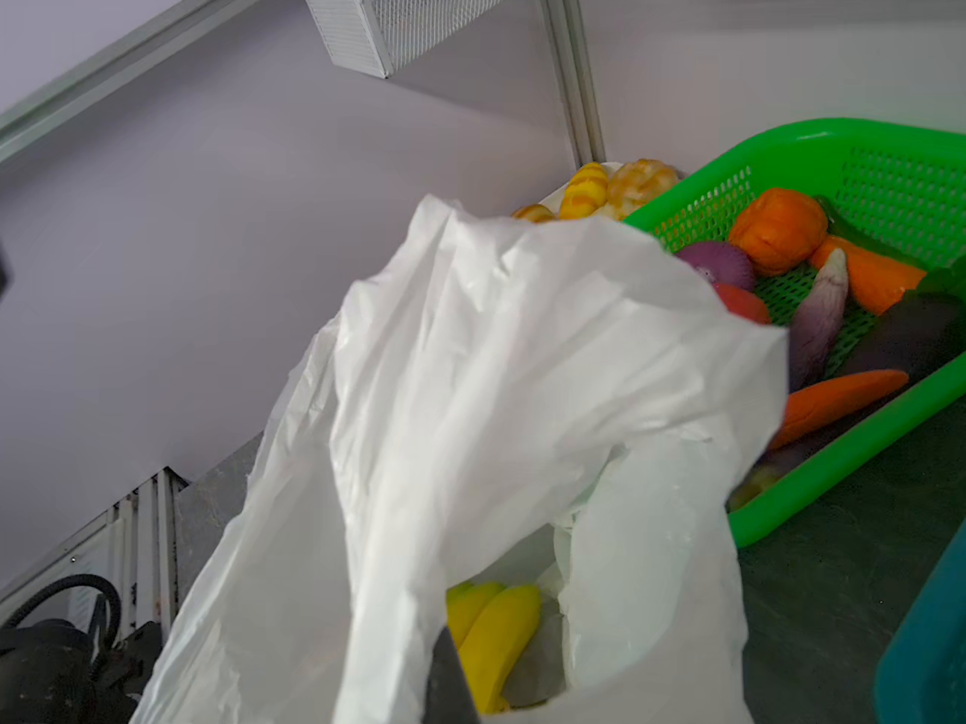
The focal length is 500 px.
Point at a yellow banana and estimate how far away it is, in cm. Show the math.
Pixel: (510, 638)
Opposite edges: (468, 632), (520, 655)
Size in the image = √((520 − 468)² + (655 − 632)²) = 57 px
Actual size ≈ 3.3 cm
Depth = focal length × actual size / size in the image = 500 × 3.3 / 57 = 28.9 cm
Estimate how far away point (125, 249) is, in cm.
54.1
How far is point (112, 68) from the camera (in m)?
0.459
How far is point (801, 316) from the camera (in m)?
0.387
